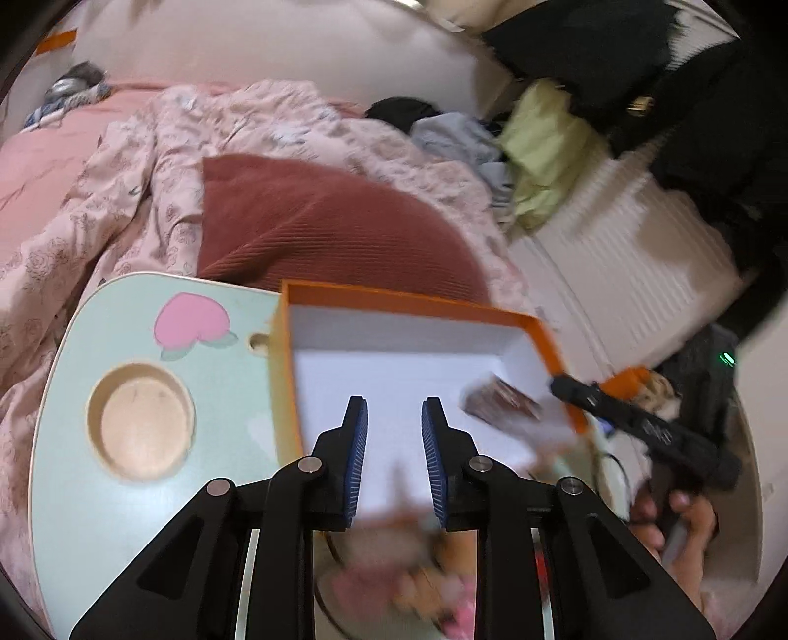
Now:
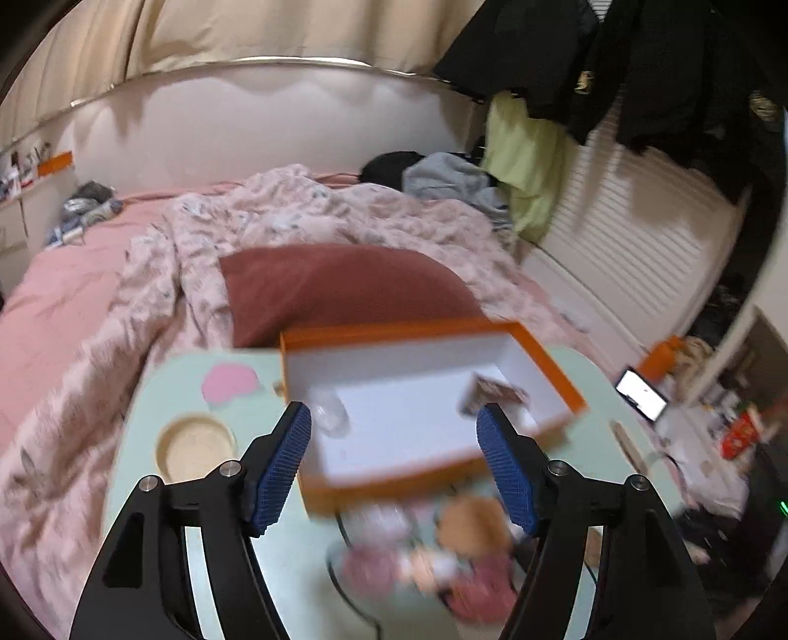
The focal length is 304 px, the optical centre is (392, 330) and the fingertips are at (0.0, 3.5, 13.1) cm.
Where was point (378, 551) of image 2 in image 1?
[375, 573]
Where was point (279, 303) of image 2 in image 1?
[272, 226]
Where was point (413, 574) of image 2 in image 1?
[412, 599]
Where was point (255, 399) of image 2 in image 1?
[223, 351]
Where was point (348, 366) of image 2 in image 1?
[355, 329]
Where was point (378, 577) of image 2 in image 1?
[373, 601]
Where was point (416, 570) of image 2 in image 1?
[416, 594]
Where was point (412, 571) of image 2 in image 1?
[411, 595]
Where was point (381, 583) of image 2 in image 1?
[376, 607]
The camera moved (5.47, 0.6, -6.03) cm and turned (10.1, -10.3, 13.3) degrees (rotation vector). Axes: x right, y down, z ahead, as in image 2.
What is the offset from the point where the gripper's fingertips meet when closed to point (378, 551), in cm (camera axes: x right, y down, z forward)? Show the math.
In image 1: (375, 573)
Lens distortion: too large to triangulate
Depth ≈ 16.0 cm
Right of the camera ≈ -0.9 cm
Down from the camera ≈ 14.5 cm
From the fingertips = (right, down, depth) - fingertips = (-0.9, 14.5, 16.0) - (0.0, 3.5, 13.1) = (-0.9, 11.0, 2.9) cm
Between the fingers? no
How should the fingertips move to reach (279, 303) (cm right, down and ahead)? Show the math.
In image 1: (272, 226)
Lens distortion: too large to triangulate
Depth ≈ 31.2 cm
Right of the camera ≈ -12.2 cm
Down from the camera ≈ -2.9 cm
From the fingertips = (right, down, depth) - fingertips = (-12.2, -2.9, 31.2) - (0.0, 3.5, 13.1) = (-12.2, -6.4, 18.1) cm
Between the fingers? no
